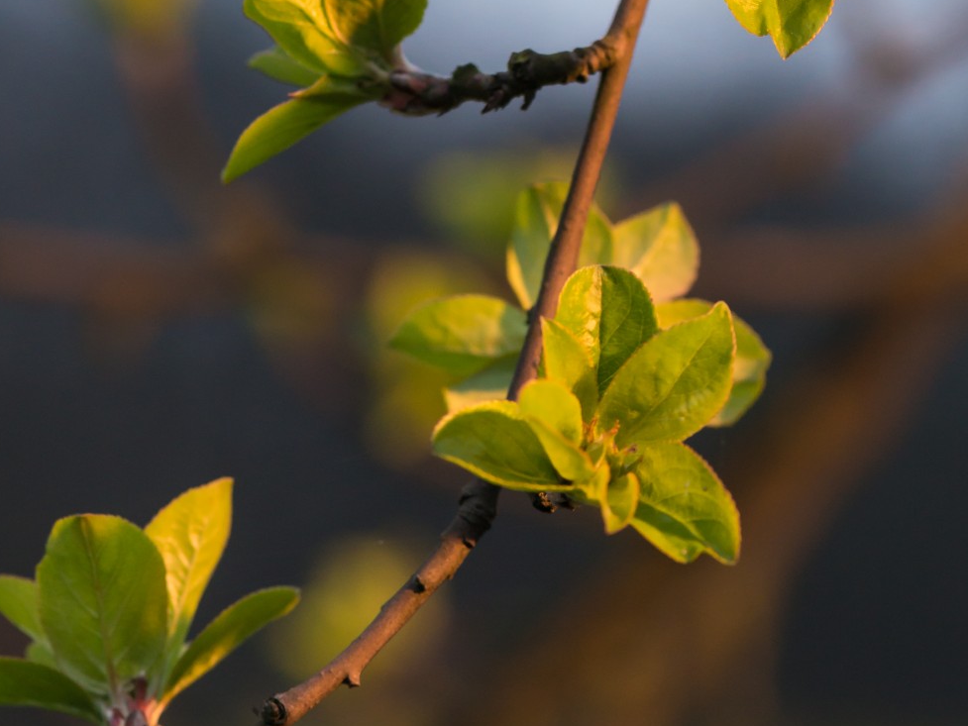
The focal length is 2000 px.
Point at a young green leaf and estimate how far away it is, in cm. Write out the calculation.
Pixel: (103, 599)
Edge pixels: (89, 516), (118, 692)
Span in pixels = √((118 − 89)² + (692 − 516)²) = 178 px
True span ≈ 2.3 cm
Distance = focal length × true span / span in pixels = 2000 × 2.3 / 178 = 25.8 cm
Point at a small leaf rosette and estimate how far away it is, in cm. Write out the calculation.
Pixel: (597, 379)
Edge pixels: (506, 272), (738, 520)
Span in pixels = √((738 − 506)² + (520 − 272)²) = 340 px
True span ≈ 4.1 cm
Distance = focal length × true span / span in pixels = 2000 × 4.1 / 340 = 24.1 cm
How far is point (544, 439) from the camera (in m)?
0.232
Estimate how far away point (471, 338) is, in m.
0.289
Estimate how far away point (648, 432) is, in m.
0.246
